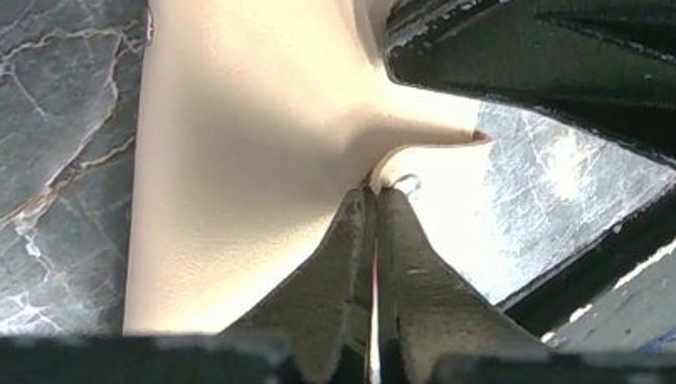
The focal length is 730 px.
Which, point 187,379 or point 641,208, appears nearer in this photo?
point 187,379

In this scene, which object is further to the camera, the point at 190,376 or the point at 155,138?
the point at 155,138

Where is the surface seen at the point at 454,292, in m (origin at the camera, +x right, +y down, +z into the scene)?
(0.015, 0.013, 0.094)

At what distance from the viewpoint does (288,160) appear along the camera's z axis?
0.14 m

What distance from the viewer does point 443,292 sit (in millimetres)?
94

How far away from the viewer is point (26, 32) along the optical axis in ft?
0.39

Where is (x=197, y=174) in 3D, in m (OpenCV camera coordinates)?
(-0.025, -0.003, 0.132)

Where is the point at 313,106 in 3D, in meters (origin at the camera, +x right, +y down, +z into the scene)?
(-0.004, -0.016, 0.135)

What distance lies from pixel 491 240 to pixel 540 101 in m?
0.10

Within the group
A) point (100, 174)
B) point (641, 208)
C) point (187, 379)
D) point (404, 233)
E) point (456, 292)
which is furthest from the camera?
point (641, 208)

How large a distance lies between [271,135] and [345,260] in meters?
0.04

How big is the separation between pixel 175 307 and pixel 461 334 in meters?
0.08

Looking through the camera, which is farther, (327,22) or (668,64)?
(327,22)

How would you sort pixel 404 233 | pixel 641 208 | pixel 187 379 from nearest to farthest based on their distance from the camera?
pixel 187 379 < pixel 404 233 < pixel 641 208

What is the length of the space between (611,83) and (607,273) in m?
0.17

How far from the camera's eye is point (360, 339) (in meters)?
0.08

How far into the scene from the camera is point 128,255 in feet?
0.50

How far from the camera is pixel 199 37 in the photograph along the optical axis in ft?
0.38

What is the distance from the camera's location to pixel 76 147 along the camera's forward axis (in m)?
0.13

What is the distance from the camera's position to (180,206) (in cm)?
13.4

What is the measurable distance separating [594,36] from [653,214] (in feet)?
0.65

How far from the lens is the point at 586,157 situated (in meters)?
0.22
